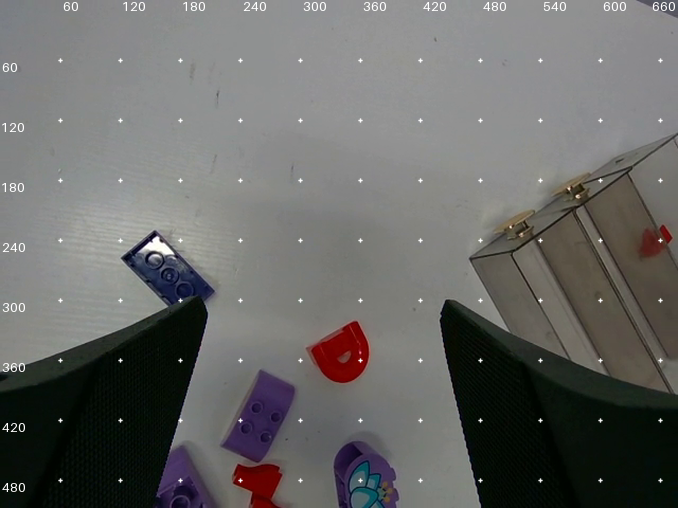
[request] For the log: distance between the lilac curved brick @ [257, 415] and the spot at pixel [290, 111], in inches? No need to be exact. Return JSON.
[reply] {"estimate_in": 10}
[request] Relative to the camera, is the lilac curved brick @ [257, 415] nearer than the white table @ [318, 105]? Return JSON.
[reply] {"estimate": true}
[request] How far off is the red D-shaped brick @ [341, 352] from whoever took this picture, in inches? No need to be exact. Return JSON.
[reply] {"estimate_in": 13}
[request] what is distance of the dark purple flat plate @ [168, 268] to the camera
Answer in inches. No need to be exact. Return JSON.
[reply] {"estimate_in": 12}
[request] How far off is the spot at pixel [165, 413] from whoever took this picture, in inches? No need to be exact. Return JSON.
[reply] {"estimate_in": 5}
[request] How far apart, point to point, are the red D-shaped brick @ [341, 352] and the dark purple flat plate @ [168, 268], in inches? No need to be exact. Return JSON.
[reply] {"estimate_in": 6}
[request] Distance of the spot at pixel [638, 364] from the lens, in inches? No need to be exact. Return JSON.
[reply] {"estimate_in": 17}
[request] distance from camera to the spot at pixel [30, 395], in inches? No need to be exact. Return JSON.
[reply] {"estimate_in": 3}
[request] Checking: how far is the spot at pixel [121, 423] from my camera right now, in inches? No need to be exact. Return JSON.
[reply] {"estimate_in": 4}
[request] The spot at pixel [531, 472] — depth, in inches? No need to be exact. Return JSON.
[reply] {"estimate_in": 3}
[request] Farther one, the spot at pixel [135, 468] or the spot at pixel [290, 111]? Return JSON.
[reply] {"estimate": "spot at pixel [290, 111]"}
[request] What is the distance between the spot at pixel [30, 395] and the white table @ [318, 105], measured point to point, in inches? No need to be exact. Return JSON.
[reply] {"estimate_in": 13}
